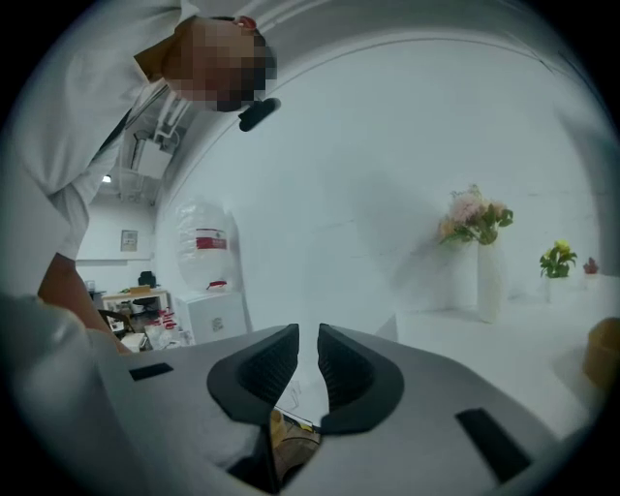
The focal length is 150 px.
Question: Estimate how far the spot at [335, 119] lies from the spot at [210, 302] in the physical scene. (in inches) Format: JSON
Answer: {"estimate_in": 38.7}

Question: Which is the more distant of the spot at [355, 217] and the spot at [208, 140]? Format: JSON
Answer: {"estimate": "spot at [208, 140]"}

Question: Measure the spot at [327, 257] to the spot at [355, 217], straight line. (in inches) Format: JSON
Answer: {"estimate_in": 6.5}

Question: Need depth of the spot at [236, 245] from the camera. (in inches) Format: JSON
Answer: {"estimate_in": 30.0}

Question: How much farther into the scene does the spot at [335, 119] lie than the spot at [375, 313]? (in inches) Format: JSON
Answer: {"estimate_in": 3.0}

Question: Along the viewing direction, how far away is the spot at [210, 302]? (in inches) Format: JSON
Answer: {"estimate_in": 22.2}

Question: what depth is the spot at [327, 257] at
(in inches) Format: JSON
Answer: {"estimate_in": 20.0}

